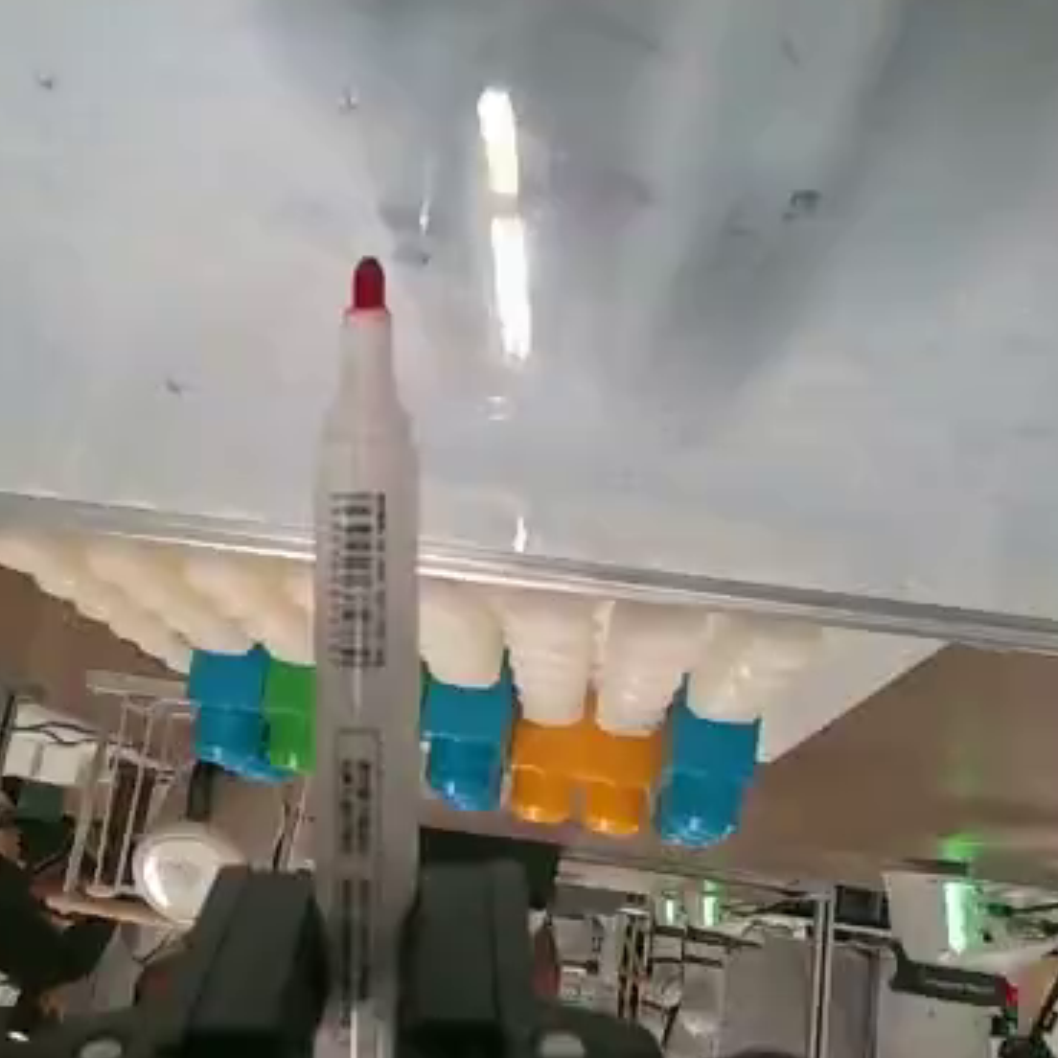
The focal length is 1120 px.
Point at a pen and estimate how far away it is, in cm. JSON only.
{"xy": [349, 702], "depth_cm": 12.5}
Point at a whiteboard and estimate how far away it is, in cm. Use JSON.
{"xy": [806, 214], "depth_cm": 14.5}
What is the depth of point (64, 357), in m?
0.222
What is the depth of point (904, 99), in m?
0.124
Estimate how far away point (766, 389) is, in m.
0.189
